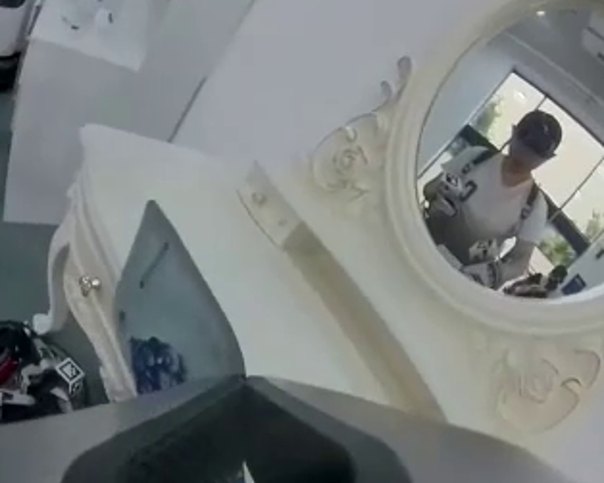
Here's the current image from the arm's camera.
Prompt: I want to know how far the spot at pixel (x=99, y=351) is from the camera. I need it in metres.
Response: approximately 0.357 m

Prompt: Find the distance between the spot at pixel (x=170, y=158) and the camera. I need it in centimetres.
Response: approximately 50.8 cm

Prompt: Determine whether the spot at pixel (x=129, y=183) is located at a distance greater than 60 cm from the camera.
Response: no

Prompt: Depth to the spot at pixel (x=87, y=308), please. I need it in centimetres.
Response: approximately 35.5 cm

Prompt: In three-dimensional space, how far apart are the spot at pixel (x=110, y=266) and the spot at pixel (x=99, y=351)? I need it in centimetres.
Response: approximately 18.7 cm

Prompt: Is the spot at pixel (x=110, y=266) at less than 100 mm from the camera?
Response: no

